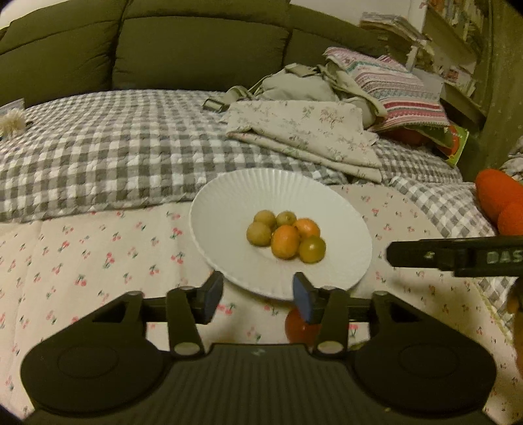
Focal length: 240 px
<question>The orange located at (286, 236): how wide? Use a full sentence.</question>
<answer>The span of the orange located at (286, 236) from edge to edge is 30 millimetres.</answer>
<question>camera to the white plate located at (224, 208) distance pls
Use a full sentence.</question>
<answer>The white plate located at (224, 208) appears at a camera distance of 289 millimetres.</answer>
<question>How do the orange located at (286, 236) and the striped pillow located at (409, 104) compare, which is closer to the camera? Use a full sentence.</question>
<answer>Of the orange located at (286, 236) and the striped pillow located at (409, 104), the one in front from the camera's view is the orange.</answer>
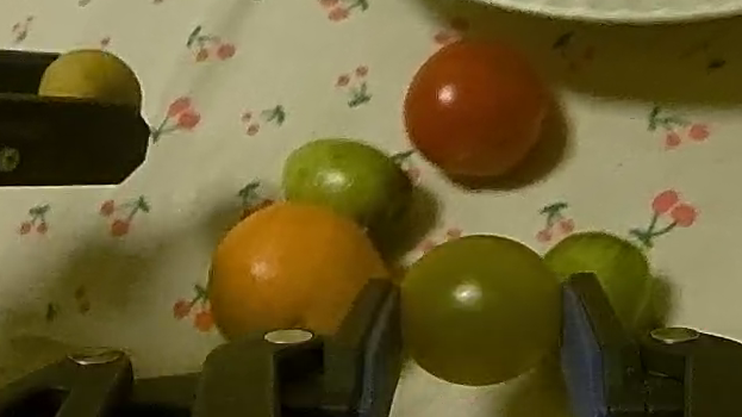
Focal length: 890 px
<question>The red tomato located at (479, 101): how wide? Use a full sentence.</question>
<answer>The span of the red tomato located at (479, 101) from edge to edge is 37 millimetres.</answer>
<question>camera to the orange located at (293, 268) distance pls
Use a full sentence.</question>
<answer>The orange located at (293, 268) appears at a camera distance of 192 millimetres.</answer>
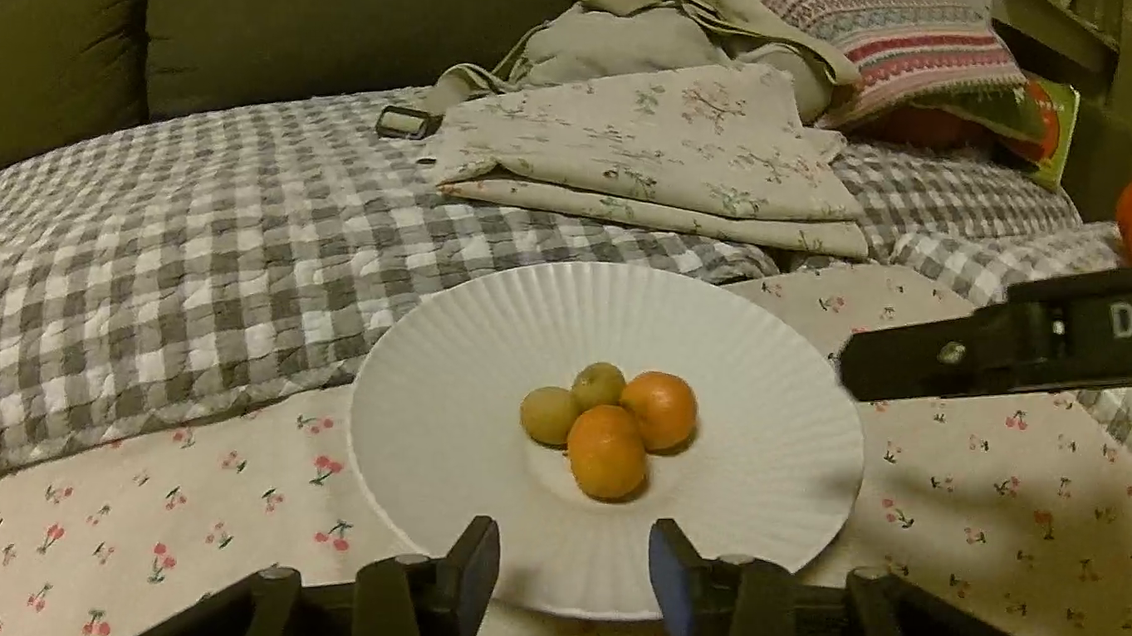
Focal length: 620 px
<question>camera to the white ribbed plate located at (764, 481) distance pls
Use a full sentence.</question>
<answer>The white ribbed plate located at (764, 481) appears at a camera distance of 243 millimetres.</answer>
